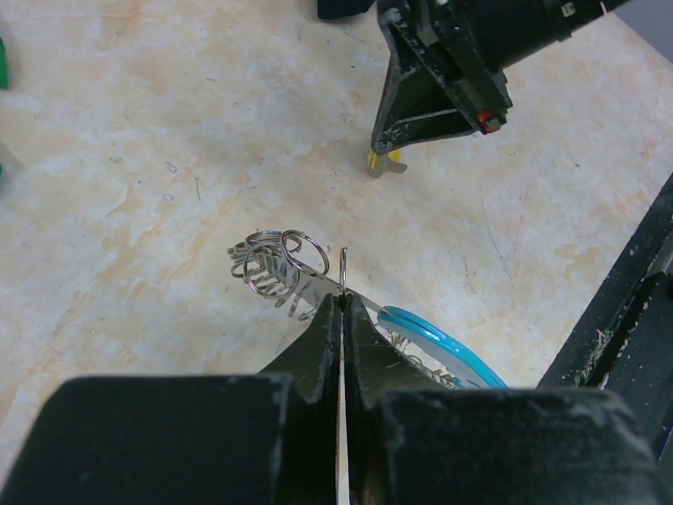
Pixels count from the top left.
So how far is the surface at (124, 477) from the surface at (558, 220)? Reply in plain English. roughly 42.0 cm
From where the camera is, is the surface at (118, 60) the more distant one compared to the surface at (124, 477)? yes
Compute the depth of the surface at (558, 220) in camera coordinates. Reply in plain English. Estimated at 38.5 cm.
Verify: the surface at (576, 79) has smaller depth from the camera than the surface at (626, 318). no
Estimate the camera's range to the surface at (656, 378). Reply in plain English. Roughly 34.3 cm.
